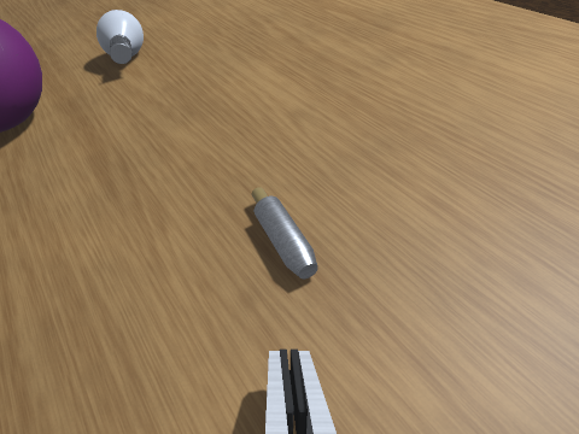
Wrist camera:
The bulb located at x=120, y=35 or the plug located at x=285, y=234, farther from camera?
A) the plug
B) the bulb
B
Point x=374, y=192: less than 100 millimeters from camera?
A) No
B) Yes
A
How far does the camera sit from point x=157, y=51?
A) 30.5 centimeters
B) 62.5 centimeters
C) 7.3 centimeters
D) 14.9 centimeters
A
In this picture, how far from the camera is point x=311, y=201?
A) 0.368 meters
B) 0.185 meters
B
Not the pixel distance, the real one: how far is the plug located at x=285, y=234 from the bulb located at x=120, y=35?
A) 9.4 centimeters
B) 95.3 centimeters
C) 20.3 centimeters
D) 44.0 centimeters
C
